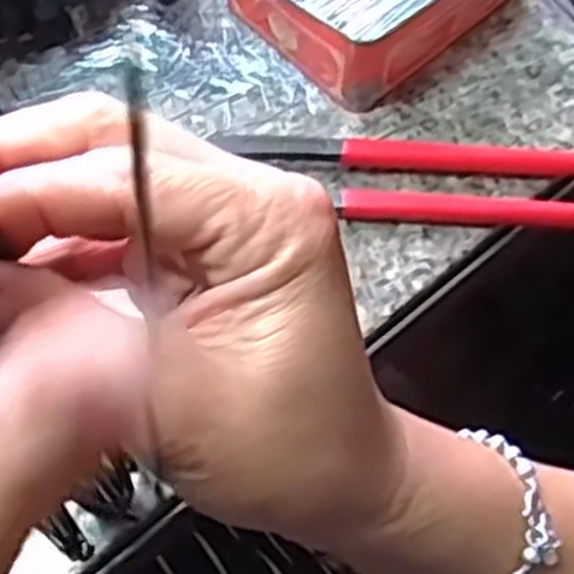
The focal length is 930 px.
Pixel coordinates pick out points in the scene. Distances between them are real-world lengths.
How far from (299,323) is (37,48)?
0.316 meters

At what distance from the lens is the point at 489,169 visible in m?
0.425

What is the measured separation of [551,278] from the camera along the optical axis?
104.0 cm

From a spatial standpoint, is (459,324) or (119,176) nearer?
(119,176)

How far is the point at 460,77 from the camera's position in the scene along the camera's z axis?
448 millimetres

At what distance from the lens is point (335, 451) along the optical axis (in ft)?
0.655

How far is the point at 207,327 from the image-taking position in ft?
0.636

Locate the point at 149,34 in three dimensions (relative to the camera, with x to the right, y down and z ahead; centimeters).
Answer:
(-6.8, -12.5, 45.5)

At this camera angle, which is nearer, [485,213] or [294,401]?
[294,401]

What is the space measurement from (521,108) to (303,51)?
0.105m

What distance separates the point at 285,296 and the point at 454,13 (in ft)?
0.950

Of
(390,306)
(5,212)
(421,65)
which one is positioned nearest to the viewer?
(5,212)

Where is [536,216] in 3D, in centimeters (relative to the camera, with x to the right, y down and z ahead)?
(10.8, -3.1, 41.3)

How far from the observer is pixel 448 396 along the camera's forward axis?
1.123 meters

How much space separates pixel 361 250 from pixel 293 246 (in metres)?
0.221

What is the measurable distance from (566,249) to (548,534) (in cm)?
82.4

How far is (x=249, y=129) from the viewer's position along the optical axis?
433 millimetres

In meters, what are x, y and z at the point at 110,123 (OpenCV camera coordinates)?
(-0.039, -0.036, 0.200)

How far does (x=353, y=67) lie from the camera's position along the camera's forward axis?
41.1 centimetres

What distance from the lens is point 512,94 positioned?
44.5cm

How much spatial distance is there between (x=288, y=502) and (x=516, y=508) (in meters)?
0.077

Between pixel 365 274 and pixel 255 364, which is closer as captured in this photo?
pixel 255 364

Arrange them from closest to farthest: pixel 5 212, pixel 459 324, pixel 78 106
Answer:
pixel 5 212 < pixel 78 106 < pixel 459 324
